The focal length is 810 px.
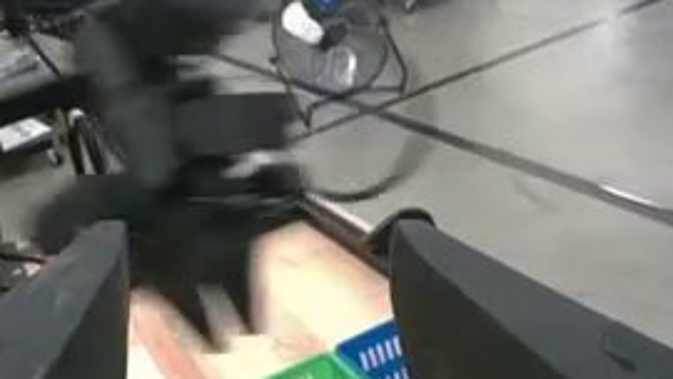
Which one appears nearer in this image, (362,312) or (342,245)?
(362,312)

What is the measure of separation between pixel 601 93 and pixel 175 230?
10.167ft

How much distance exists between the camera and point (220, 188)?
1.486ft

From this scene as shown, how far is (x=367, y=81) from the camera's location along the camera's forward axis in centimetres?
370.1

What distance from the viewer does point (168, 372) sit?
0.696 metres

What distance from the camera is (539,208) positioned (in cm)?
262.1

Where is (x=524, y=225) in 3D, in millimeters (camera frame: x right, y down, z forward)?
(536, 99, 2545)

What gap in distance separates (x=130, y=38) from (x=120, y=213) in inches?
3.71

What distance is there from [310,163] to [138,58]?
109.21 inches

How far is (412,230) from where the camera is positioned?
0.106m

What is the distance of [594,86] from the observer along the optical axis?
340.0cm

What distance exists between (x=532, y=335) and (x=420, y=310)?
2.2 centimetres

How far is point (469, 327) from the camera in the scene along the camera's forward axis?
0.087m

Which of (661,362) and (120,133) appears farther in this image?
(120,133)

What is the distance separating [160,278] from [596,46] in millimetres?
3639

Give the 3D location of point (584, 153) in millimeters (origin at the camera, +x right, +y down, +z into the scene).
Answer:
(806, -130, 2890)

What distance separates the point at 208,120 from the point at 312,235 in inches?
18.54

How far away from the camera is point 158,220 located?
1.412ft

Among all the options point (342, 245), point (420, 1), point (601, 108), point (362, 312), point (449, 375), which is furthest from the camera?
point (420, 1)

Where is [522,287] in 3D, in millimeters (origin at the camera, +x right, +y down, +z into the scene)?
(18, 10, 88)

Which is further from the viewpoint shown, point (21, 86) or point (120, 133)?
point (21, 86)

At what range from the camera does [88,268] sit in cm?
8.8

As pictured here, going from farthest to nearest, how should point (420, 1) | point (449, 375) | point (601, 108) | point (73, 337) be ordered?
point (420, 1) > point (601, 108) > point (449, 375) > point (73, 337)
